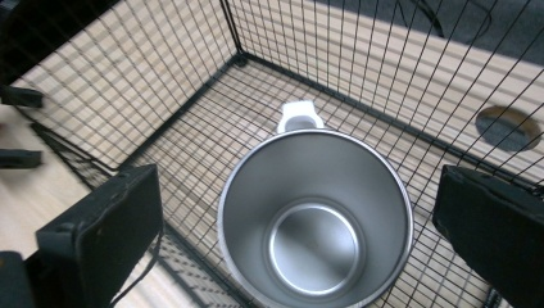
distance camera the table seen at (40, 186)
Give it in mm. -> Maybe 300 millimeters.
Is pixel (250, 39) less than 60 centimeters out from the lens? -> yes
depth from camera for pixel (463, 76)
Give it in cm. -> Depth: 27.3 centimeters.
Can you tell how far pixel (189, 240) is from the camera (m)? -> I'd say 0.241 meters.
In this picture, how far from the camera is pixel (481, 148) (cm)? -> Roughly 23.8 centimeters.
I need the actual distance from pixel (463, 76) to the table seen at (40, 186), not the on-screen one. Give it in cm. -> Around 45.6 centimeters.
